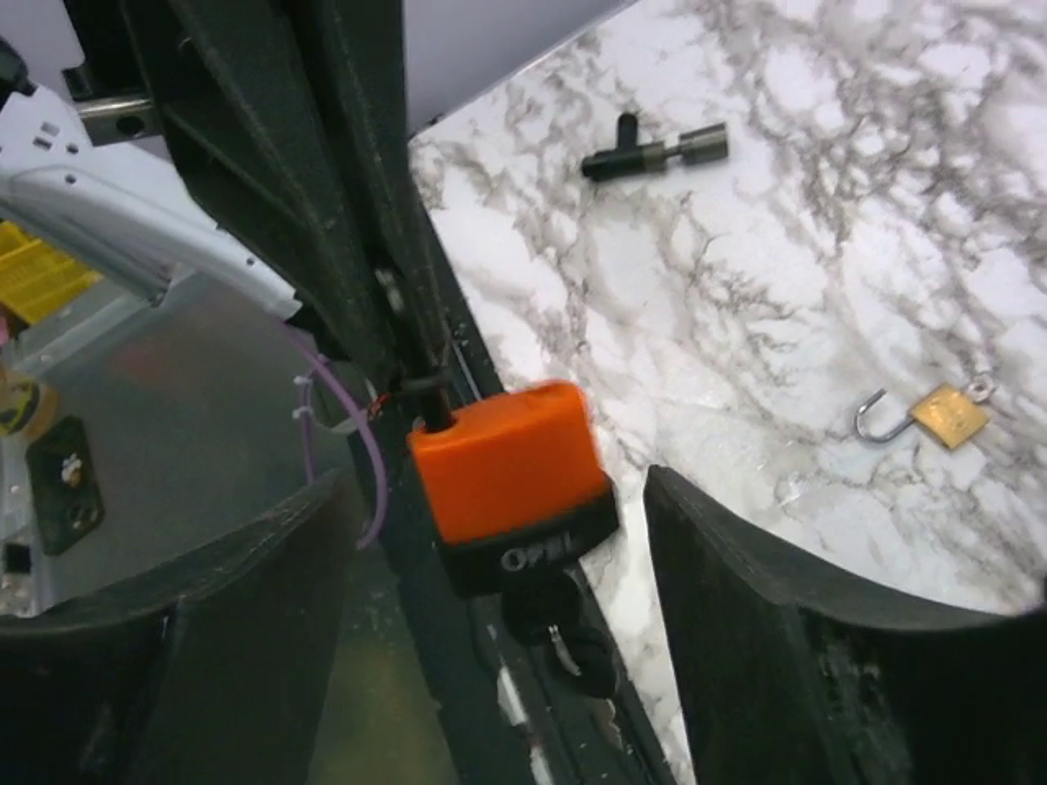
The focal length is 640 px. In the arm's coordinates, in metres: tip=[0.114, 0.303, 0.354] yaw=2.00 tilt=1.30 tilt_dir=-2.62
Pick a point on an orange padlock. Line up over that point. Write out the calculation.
Orange padlock: pixel (498, 466)
Spot straight below the gripper: (501, 480)
Offset right in the image ≈ 0.001 m
Offset up in the image ≈ 0.000 m
Image right, in the arm's axes = (cos(yaw), sin(yaw)) = (cos(2.00), sin(2.00)) = (-0.416, 0.909)
Image up, in the arm's axes = (-sin(yaw), cos(yaw)) = (-0.909, -0.416)
Move = offset right * image right + offset up * image up = 0.001 * (-0.416, 0.909) + 0.000 * (-0.909, -0.416) = (0.000, 0.001) m
Target = tip + move = (0.114, 0.303) + (0.000, 0.001) = (0.114, 0.304) m
Length of the move = sqrt(0.000^2 + 0.001^2) = 0.001 m
Lined up before the move (within 0.02 m)? 0.001 < 0.02, so yes
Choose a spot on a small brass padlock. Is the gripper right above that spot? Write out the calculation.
Small brass padlock: pixel (941, 411)
Spot straight below the gripper: (501, 480)
Offset right in the image ≈ 0.184 m
Offset up in the image ≈ 0.115 m
Image right, in the arm's axes = (cos(yaw), sin(yaw)) = (cos(2.00), sin(2.00)) = (-0.416, 0.909)
Image up, in the arm's axes = (-sin(yaw), cos(yaw)) = (-0.909, -0.416)
Move = offset right * image right + offset up * image up = 0.184 * (-0.416, 0.909) + 0.115 * (-0.909, -0.416) = (-0.181, 0.119) m
Target = tip + move = (0.114, 0.303) + (-0.181, 0.119) = (-0.067, 0.422) m
Length of the move = sqrt((-0.181)^2 + 0.119^2) = 0.217 m
Lined up (within 0.02 m)? 0.217 >= 0.02, so no
